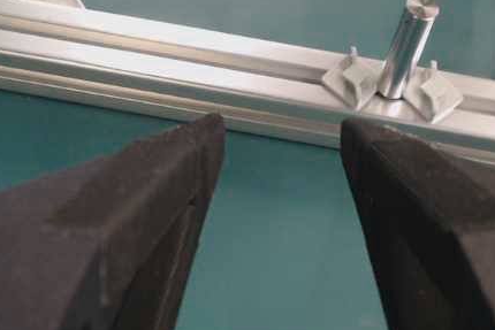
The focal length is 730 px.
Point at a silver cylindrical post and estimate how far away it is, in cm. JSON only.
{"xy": [421, 8], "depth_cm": 26.2}
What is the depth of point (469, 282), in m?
0.072
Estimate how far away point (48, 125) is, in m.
0.317
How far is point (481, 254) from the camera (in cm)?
7.2
